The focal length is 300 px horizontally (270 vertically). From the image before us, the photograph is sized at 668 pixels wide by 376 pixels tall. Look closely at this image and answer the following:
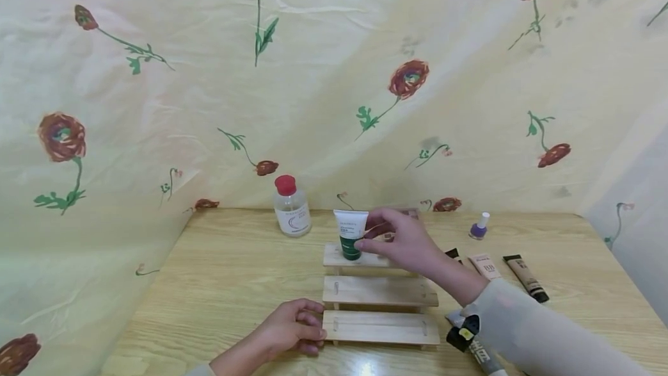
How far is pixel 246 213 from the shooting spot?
0.822 meters

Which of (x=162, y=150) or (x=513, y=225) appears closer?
(x=162, y=150)

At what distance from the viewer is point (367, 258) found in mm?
544

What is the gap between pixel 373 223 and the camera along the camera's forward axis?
503mm

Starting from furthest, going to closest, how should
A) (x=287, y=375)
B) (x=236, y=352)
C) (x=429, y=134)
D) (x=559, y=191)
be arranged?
(x=559, y=191)
(x=429, y=134)
(x=287, y=375)
(x=236, y=352)

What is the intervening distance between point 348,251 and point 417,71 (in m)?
0.359

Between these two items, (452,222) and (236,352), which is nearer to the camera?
(236,352)

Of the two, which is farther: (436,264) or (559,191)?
(559,191)

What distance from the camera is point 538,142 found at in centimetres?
59.4

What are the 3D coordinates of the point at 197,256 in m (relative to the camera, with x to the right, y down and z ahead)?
(-0.320, 0.178, 0.711)

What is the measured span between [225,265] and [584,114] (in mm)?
785

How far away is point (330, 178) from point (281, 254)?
0.748 feet

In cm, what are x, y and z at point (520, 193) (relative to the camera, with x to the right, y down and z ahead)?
(44.0, 1.6, 71.1)

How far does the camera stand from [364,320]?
534mm

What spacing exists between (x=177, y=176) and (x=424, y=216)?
584 millimetres

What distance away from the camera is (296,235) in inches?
28.86

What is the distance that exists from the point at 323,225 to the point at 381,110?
0.358 metres

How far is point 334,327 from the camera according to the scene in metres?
0.529

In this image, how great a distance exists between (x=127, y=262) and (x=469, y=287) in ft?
1.981

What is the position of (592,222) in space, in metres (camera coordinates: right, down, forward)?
(0.612, 0.090, 0.713)

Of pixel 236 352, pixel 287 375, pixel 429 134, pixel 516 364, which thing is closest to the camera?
pixel 516 364

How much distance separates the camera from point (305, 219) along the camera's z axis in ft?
2.342

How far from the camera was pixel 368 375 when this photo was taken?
19.32 inches
